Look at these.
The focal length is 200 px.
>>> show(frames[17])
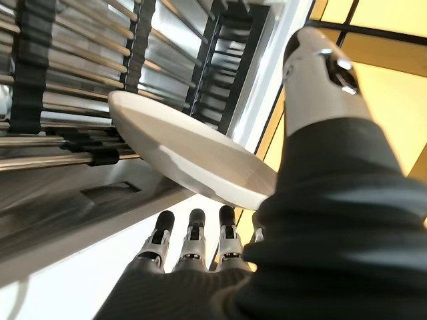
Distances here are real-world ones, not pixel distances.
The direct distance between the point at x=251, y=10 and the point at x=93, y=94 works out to nine inches.
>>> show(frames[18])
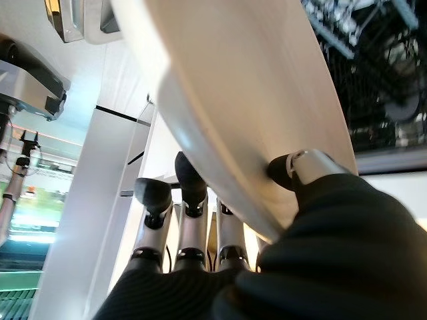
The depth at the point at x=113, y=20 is thirteen inches.
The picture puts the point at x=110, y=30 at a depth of fourteen inches.
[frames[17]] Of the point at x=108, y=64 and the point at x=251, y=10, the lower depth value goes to the point at x=108, y=64.
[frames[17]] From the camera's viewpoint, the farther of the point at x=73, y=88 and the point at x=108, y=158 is the point at x=73, y=88.
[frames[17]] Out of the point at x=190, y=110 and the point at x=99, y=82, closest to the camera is the point at x=99, y=82.
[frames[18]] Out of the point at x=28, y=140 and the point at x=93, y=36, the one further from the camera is the point at x=28, y=140.
